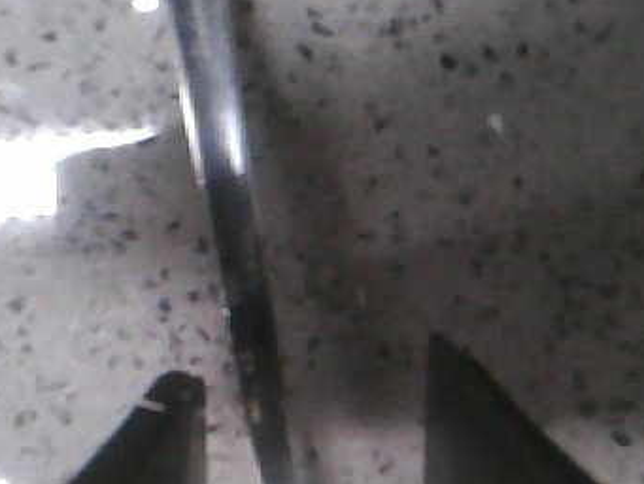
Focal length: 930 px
- the point at (520, 284) further than 30 cm from cam
(yes/no)
= no
- Depth of the point at (240, 464) from the viewer (centimetres)?
= 14.4
- Estimate the distance from the camera to the point at (29, 131). [centimetres]
= 12.8
- What's the z-distance of the point at (89, 216) from the camera (centimetres)?
= 13.2
- Report the depth value at the point at (529, 144). [centimetres]
= 12.5
- Tell me the distance from the viewpoint to the point at (242, 220). [centimetres]
= 13.0
